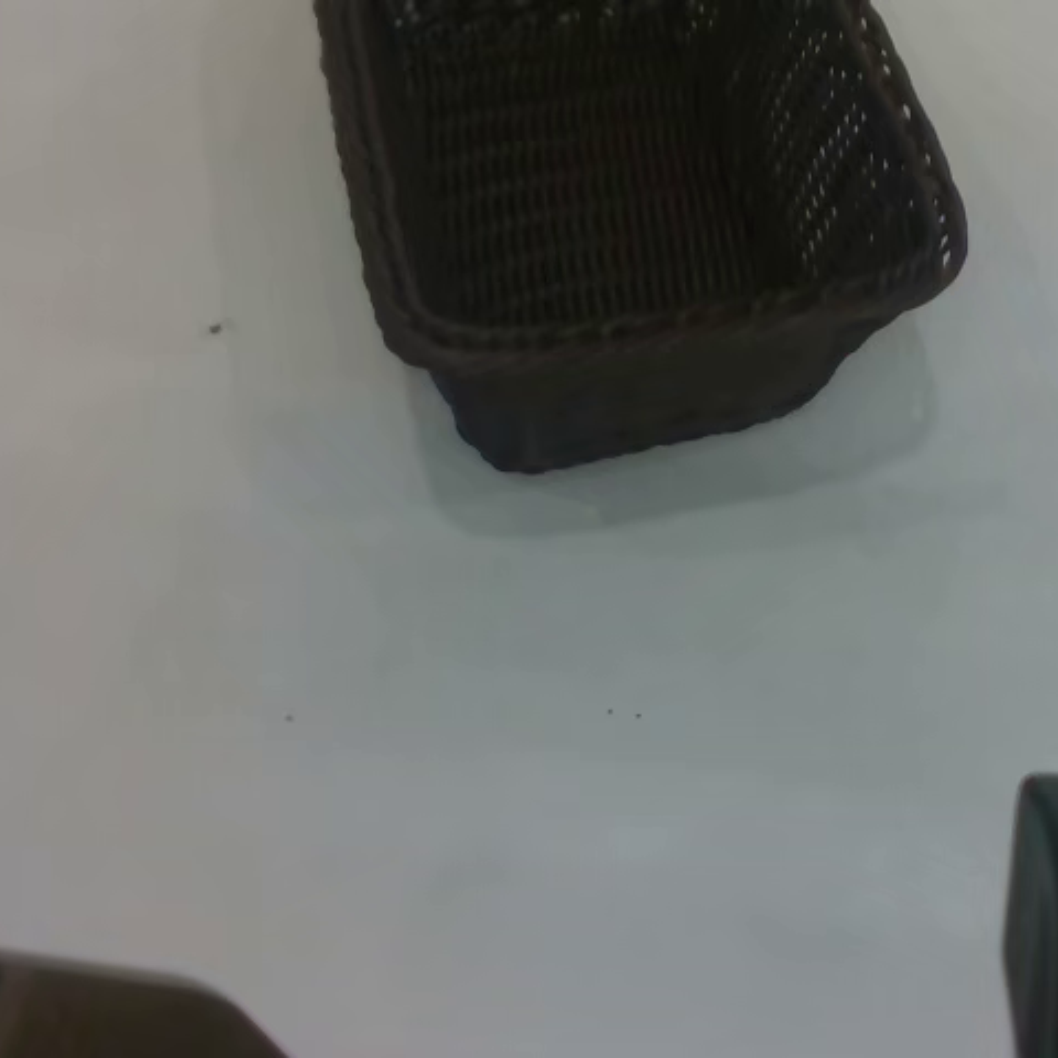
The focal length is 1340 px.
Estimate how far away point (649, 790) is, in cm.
45.1
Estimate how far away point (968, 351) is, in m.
0.550
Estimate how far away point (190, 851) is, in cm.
43.4
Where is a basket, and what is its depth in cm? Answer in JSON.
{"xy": [640, 221], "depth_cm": 57.2}
